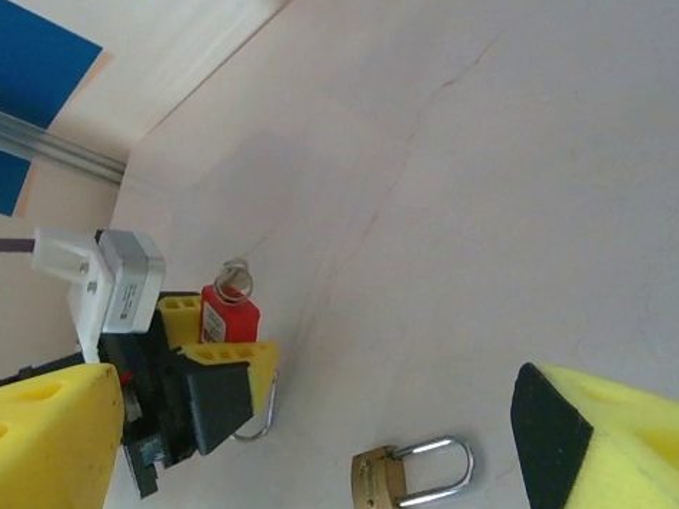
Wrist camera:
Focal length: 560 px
Query: distance left right from fingers to the red padlock at [230, 320], in cm?
Result: Left: 5.0 cm.
Query: how much further does the gripper need to advance to be level with the red padlock at [230, 320]
(Unit: cm)
Result: 19.0 cm.
